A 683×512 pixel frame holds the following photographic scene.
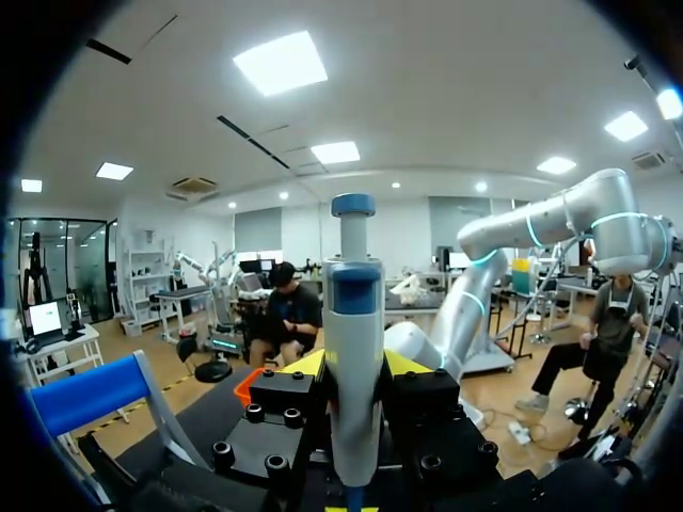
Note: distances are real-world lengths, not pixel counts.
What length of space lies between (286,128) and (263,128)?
0.272 meters

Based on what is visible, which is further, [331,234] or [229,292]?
[331,234]

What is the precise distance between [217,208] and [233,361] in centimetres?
394.8

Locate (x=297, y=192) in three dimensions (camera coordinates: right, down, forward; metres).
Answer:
(-1.145, -1.540, 4.414)

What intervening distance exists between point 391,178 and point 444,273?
2292mm

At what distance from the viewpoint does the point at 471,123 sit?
6.429ft

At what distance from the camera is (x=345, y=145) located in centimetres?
265.4

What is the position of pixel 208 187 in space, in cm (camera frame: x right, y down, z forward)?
(-270.9, -150.4, 344.9)

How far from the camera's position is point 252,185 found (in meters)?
3.819

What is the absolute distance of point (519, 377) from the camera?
1.529m

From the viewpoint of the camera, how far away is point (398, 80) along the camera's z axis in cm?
141.9

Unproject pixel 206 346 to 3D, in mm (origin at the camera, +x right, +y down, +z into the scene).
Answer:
(-1912, 1036, 2390)

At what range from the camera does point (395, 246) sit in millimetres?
5164

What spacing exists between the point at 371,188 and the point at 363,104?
2635mm

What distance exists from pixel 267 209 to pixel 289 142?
3.246 metres

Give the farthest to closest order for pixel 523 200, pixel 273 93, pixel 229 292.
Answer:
pixel 523 200 > pixel 229 292 > pixel 273 93

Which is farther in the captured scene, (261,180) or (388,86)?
(261,180)

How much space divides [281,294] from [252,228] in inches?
171.43

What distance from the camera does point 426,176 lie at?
3.707m

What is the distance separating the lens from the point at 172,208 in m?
3.726

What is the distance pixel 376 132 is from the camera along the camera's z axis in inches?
94.71

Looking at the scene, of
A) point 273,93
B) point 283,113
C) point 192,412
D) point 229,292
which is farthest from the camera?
point 229,292

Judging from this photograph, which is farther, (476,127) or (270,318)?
(476,127)
